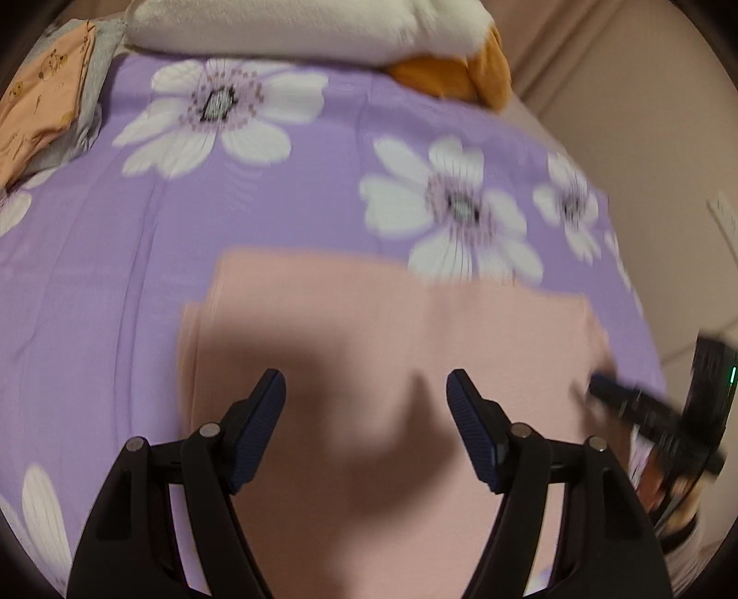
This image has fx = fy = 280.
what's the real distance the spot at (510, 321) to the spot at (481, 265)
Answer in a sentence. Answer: That's roughly 62 millimeters.
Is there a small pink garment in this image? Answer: Yes
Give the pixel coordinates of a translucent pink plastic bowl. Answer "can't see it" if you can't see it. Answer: can't see it
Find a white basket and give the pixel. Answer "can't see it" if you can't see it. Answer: can't see it
